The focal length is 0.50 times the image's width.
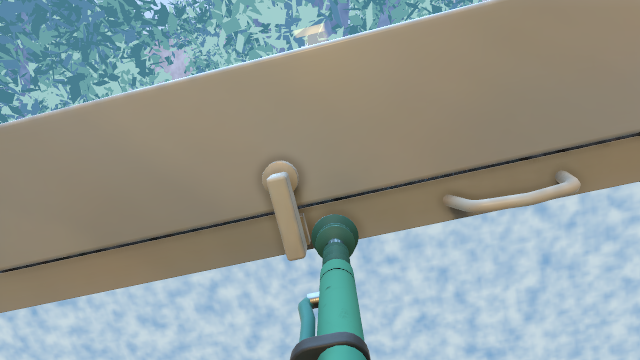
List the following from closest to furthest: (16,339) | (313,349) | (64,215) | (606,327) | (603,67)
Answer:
(313,349) < (603,67) < (64,215) < (606,327) < (16,339)

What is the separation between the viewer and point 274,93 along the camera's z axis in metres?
0.228

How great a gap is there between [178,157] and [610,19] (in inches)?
12.10

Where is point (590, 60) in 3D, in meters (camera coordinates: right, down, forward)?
(0.181, -0.080, 0.218)

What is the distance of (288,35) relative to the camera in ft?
13.538

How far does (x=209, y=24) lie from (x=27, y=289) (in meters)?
4.240

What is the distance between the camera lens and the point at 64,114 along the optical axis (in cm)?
23.5

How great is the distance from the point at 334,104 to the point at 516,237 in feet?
0.612

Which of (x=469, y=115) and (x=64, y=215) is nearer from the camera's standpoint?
(x=469, y=115)

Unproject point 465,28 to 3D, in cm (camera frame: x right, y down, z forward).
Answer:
(9.6, -10.0, 21.6)

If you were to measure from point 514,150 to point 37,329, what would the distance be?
434mm

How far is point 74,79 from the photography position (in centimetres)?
514.4

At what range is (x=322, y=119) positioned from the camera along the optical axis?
231mm

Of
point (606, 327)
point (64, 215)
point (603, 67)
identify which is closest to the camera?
point (603, 67)

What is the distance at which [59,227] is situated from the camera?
25.3cm

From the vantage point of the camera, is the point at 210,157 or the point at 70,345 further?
the point at 70,345

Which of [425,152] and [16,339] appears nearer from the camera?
[425,152]

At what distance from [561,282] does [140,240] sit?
1.164ft

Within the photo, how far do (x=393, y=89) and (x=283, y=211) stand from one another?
0.113m

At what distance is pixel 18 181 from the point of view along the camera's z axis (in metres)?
0.247

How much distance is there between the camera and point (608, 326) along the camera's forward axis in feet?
0.926

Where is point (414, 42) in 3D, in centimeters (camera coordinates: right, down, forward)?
(6.3, -9.2, 21.9)

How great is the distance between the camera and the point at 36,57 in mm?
4986
